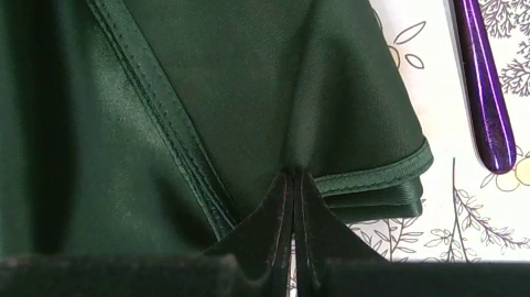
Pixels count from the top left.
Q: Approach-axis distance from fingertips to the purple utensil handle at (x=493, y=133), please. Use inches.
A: Roughly 0.3 inches.
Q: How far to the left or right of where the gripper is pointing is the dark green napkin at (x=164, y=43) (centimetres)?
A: Maybe 4.3 centimetres to the left.
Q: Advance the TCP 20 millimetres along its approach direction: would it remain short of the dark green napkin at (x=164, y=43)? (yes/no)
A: Yes.
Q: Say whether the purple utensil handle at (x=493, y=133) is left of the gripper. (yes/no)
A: No.
